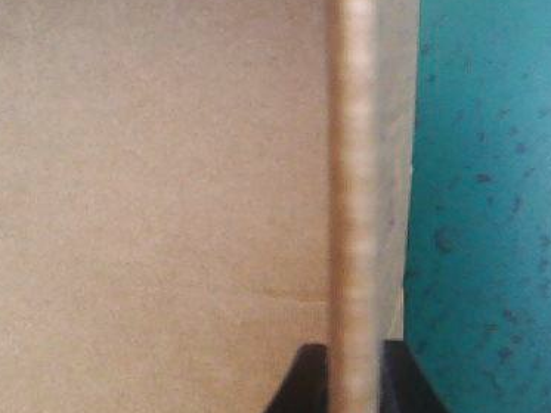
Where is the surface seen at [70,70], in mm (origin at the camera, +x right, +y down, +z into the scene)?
(-49, -33, 181)

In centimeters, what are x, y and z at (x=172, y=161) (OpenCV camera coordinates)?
(-2.5, -1.1, 18.0)

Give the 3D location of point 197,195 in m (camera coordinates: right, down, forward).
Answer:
(-0.019, -0.003, 0.180)

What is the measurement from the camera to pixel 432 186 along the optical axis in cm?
24.6

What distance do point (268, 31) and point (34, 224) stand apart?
77 mm

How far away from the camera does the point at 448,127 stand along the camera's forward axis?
0.247 meters

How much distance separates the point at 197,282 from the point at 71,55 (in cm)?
6.2

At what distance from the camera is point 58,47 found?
0.180m

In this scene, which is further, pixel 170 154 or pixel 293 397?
pixel 170 154

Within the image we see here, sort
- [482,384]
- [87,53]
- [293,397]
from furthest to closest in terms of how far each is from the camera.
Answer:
[482,384], [87,53], [293,397]

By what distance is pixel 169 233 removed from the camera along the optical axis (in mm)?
184

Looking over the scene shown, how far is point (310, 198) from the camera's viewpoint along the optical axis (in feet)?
0.571

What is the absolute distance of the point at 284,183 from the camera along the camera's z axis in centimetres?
17.5

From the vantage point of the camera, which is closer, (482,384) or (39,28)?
(39,28)

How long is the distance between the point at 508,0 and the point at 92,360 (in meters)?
0.176

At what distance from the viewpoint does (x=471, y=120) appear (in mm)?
244

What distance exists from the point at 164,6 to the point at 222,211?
0.050 m

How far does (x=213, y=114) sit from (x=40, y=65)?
0.143 feet

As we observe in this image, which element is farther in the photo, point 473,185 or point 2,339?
point 473,185

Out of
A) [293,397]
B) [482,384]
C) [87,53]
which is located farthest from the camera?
[482,384]

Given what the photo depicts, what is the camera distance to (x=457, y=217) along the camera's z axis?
240mm

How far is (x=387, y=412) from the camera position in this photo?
0.094 m

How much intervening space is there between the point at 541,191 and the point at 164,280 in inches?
4.88
